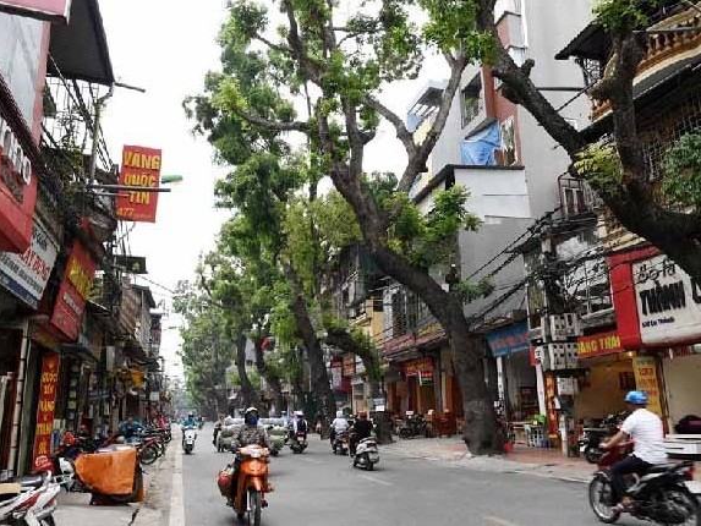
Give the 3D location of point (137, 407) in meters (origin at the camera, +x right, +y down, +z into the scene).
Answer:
(-15.28, 10.41, 46.49)

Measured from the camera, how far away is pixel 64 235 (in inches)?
482

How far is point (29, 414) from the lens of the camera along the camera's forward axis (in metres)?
14.3

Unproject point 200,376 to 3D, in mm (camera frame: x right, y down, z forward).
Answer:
(-17716, 13340, 76118)

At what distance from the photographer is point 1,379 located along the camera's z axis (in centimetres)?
939

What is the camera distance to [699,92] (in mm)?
13172

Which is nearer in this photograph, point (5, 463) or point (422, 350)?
point (5, 463)

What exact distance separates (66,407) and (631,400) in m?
15.0

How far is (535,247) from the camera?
63.8 feet

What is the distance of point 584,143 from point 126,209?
11.1m

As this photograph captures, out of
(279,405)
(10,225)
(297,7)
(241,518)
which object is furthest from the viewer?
(279,405)

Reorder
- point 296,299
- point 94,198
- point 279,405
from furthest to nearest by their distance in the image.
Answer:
point 279,405, point 296,299, point 94,198

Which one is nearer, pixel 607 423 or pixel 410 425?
pixel 607 423

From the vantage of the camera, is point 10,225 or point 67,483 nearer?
point 10,225

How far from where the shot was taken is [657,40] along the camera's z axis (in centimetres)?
1451

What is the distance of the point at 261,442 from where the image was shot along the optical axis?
9666 millimetres

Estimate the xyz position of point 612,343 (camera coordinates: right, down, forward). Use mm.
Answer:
(6807, 2083, 16535)

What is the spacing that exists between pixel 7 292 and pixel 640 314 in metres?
12.9

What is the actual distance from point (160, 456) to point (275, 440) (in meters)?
4.06

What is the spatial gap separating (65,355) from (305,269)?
39.3 feet

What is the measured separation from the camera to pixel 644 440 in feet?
22.7

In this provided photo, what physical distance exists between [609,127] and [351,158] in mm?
6683

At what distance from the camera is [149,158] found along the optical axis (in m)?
15.3
